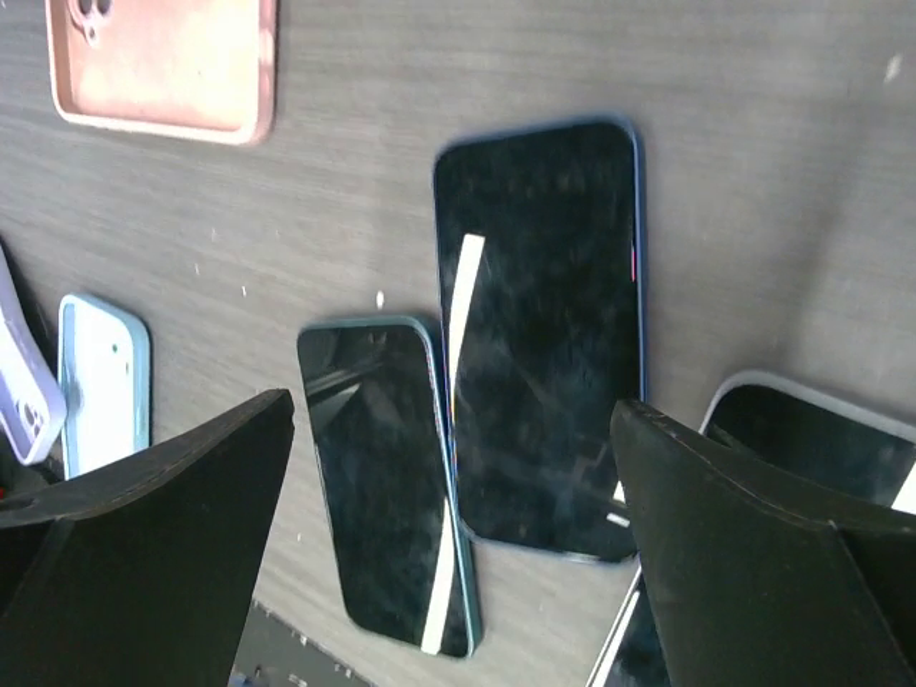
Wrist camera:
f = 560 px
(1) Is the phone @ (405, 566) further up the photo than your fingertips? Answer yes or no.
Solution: no
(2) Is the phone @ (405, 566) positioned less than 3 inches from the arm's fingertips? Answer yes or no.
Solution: no
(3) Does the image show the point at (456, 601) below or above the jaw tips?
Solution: below
